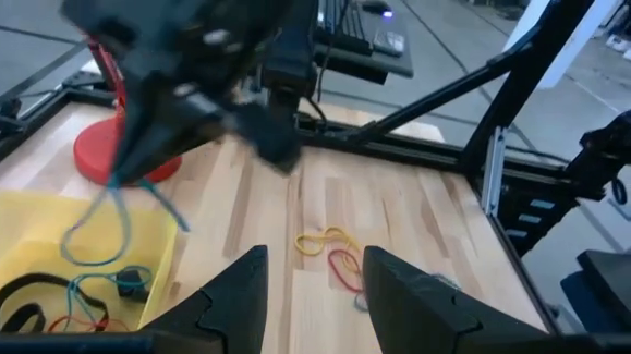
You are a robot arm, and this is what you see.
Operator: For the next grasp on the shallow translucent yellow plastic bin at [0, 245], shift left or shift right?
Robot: The side of the gripper that the shallow translucent yellow plastic bin at [0, 245] is on is the left.
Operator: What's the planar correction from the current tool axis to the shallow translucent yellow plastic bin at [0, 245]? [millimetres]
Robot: To line the gripper up with the shallow translucent yellow plastic bin at [0, 245] in its own frame, it should move 307 millimetres left and 113 millimetres down.
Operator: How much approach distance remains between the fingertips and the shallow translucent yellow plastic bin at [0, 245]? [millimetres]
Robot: To be level with the shallow translucent yellow plastic bin at [0, 245], the gripper must still advance 227 millimetres.
